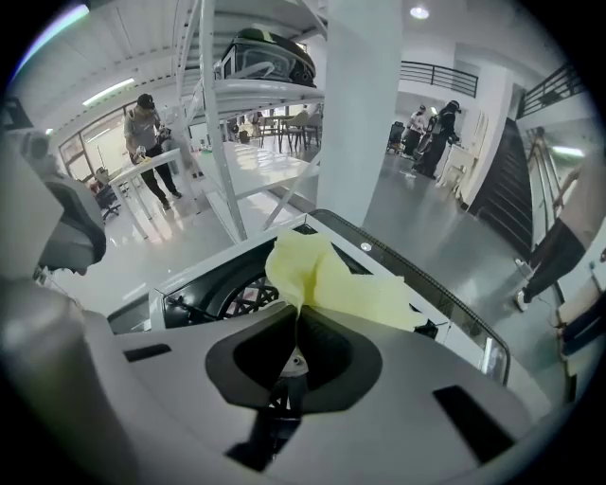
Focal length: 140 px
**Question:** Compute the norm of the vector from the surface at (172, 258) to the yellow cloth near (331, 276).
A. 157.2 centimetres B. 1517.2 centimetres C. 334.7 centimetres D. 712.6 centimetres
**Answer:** A. 157.2 centimetres

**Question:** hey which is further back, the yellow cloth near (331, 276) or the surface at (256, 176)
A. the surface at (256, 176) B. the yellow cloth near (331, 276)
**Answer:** A. the surface at (256, 176)

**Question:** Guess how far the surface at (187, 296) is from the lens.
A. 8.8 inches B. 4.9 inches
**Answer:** B. 4.9 inches

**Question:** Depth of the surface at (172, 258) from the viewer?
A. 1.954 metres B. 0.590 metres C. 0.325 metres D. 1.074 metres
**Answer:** D. 1.074 metres

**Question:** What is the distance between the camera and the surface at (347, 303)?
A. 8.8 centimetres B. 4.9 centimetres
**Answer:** A. 8.8 centimetres

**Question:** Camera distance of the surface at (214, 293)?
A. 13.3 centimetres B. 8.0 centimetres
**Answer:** A. 13.3 centimetres

